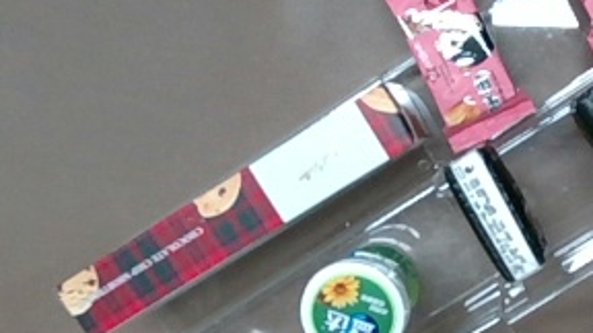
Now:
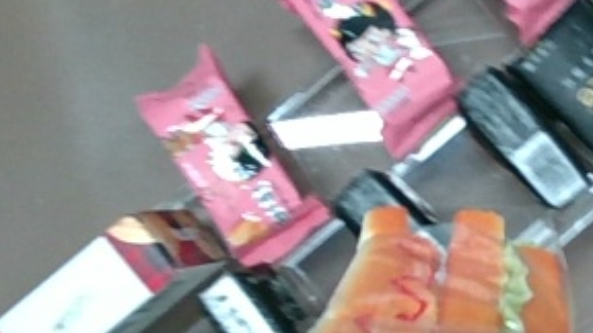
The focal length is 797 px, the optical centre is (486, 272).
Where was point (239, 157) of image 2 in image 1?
[465, 44]
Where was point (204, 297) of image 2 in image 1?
[454, 167]
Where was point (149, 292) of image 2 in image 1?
[387, 157]
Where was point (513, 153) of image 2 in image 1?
out of view
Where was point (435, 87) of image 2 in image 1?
out of view
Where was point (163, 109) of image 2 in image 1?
out of view
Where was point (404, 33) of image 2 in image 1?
out of view
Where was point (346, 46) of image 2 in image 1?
out of view
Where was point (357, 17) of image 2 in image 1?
out of view
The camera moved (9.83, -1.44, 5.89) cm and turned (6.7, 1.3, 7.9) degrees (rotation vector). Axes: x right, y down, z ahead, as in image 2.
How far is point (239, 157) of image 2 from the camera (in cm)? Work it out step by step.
Same point in image 1: (465, 44)
Lens distortion: small
With the camera's turn undone = (465, 44) rotated by (-6.7, -1.3, -7.9) degrees = (424, 148)
Parallax in x = 424 - 239 = 185 px
Pixels from centre = 424 - 486 = -62 px
Depth = (focal length · move right - pixels from centre · move ahead) / parallax = (797 · 9.83 - (-62) · 5.89) / 185 = (7834.51 - (-365.18)) / 185 = 8199.69 / 185 = 44.3 cm
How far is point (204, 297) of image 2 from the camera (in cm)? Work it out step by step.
Same point in image 1: (454, 167)
Lens distortion: small
With the camera's turn undone = (454, 167) rotated by (-6.7, -1.3, -7.9) degrees = (429, 267)
Parallax in x = 429 - 204 = 225 px
Pixels from centre = 429 - 486 = -57 px
Depth = (focal length · move right - pixels from centre · move ahead) / parallax = (797 · 9.83 - (-57) · 5.89) / 225 = (7834.51 - (-335.73)) / 225 = 8170.24 / 225 = 36.3 cm
